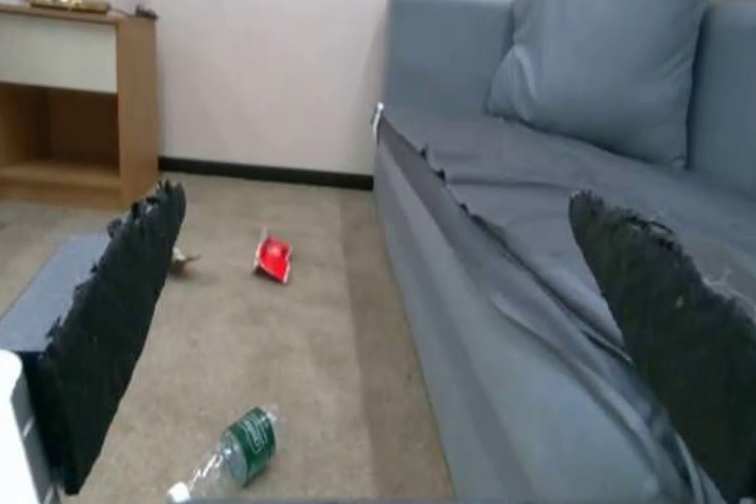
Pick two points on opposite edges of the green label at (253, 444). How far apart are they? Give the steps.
Real size ≈ 5.0 cm
Endpoints: (241, 448), (275, 438)
Size in the image = √((275 - 241)² + (448 - 438)²) = 35 px
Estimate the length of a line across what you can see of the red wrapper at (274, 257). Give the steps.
Real size ≈ 9.3 cm
Endpoints: (256, 252), (290, 263)
Size in the image = √((290 - 256)² + (263 - 252)²) = 36 px
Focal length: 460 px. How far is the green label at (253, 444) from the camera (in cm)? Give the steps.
Distance = focal length · real size / size in the image = 460 · 5.0 / 35 = 65.7 cm
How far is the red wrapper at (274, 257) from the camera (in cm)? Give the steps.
Distance = focal length · real size / size in the image = 460 · 9.3 / 36 = 118.8 cm
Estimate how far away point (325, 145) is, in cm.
181.8
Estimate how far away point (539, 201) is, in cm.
69.8
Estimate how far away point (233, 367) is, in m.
0.88
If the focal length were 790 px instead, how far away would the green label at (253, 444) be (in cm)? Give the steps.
Distance = focal length · real size / size in the image = 790 · 5.0 / 35 = 112.9 cm
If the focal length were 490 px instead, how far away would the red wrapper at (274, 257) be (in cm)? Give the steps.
Distance = focal length · real size / size in the image = 490 · 9.3 / 36 = 126.6 cm
